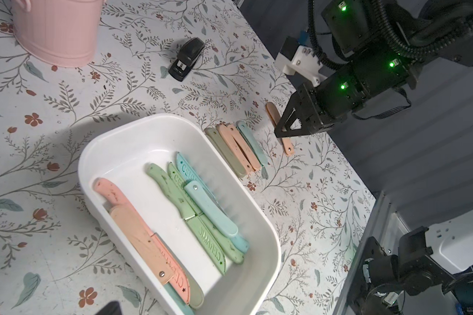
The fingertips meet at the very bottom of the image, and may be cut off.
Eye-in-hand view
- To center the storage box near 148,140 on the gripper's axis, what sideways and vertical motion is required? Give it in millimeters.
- The in-plane displacement from the gripper axis to the storage box near 148,140 amounts to 126 mm left and 23 mm down.
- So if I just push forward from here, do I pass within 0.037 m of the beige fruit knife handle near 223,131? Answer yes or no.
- no
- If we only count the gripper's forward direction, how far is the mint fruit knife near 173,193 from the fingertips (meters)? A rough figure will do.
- Looks like 0.22 m.
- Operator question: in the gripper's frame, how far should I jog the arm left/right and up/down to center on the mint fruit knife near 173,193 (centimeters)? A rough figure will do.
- It's 9 cm left and 8 cm down in the gripper's frame.
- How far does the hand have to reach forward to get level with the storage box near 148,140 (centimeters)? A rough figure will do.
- About 25 cm along the axis.
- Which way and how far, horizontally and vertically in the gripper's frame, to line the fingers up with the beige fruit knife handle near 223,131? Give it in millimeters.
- You'd move 32 mm left and 48 mm down.
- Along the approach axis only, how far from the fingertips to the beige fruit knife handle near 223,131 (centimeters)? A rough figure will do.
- I'd say 37 cm.
